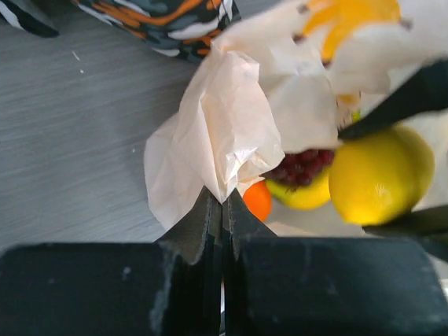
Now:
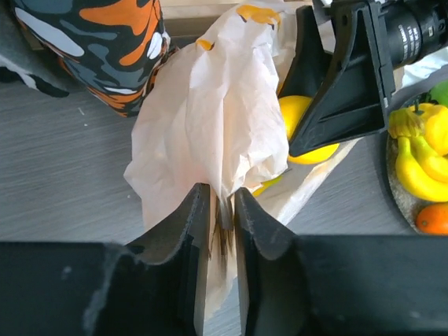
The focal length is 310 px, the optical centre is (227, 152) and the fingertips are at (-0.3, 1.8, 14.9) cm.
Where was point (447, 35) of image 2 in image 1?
out of view
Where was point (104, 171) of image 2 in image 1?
[105, 123]
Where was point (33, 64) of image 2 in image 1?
out of view
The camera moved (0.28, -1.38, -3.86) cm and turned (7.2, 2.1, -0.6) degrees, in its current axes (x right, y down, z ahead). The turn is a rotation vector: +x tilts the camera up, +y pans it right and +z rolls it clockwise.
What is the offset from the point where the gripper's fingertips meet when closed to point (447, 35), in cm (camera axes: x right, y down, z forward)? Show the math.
Match in image 1: out of view, so can't triangulate
Estimated depth: about 25.1 cm
Right of the camera: about 18.1 cm
Down from the camera: about -9.7 cm
From the fingertips = (right, down, depth) - fingertips = (18.1, -9.7, 25.1) - (-0.3, 1.8, 14.9) = (18.4, -11.5, 10.2) cm
Would the fingertips close on that exact spot? no
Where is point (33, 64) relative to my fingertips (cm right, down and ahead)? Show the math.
Match in image 1: out of view, so can't triangulate
Estimated depth: about 22.5 cm
Right of the camera: about -14.3 cm
Down from the camera: about -6.5 cm
From the fingertips = (right, down, depth) - fingertips = (-14.3, -6.5, 22.5) - (-0.3, 1.8, 14.9) = (-14.0, -8.3, 7.6) cm
Would the fingertips close on that exact spot? no
